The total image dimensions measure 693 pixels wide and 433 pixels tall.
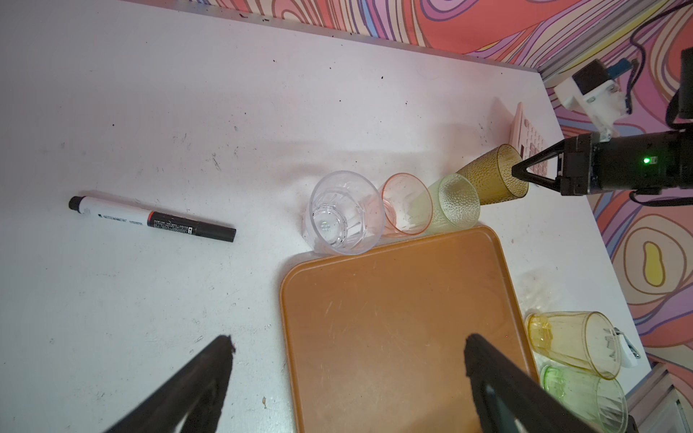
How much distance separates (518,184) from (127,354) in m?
0.51

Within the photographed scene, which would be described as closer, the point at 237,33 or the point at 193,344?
the point at 193,344

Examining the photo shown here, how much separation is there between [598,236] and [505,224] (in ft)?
1.04

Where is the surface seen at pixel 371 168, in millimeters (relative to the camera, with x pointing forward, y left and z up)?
(377, -36, 65)

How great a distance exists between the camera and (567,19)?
54.1 centimetres

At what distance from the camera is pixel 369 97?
409mm

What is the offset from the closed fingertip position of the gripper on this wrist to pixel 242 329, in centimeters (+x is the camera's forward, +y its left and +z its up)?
(17.2, 11.5, -6.8)

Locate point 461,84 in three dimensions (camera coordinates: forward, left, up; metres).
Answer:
(0.510, -0.238, 0.253)

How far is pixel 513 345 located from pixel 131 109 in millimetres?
618

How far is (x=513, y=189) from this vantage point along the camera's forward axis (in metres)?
0.36

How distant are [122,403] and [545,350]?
0.55 meters

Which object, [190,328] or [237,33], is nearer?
[190,328]

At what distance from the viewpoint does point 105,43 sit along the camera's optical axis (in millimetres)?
281

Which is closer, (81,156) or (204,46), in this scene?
(81,156)

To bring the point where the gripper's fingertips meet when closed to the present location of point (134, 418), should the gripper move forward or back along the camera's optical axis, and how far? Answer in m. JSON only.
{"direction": "back", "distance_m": 0.035}

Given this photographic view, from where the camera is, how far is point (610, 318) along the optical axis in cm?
51.2

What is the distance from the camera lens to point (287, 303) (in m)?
0.29

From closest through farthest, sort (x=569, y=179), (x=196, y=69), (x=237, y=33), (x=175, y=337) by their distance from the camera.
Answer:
(x=175, y=337) → (x=569, y=179) → (x=196, y=69) → (x=237, y=33)

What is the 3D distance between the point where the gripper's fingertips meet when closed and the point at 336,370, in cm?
23.1

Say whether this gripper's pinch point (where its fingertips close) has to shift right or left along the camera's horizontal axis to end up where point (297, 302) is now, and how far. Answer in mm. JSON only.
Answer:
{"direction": "left", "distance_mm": 60}

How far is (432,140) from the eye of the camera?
0.44 m

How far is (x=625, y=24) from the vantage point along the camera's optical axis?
0.55 m

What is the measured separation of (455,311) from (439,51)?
0.49 metres

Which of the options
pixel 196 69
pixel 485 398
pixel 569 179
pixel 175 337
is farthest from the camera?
pixel 196 69

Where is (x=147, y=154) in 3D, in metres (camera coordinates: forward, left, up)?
(0.271, 0.224, 0.061)

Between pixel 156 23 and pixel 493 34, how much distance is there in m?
0.63

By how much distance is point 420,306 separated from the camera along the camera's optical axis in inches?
13.77
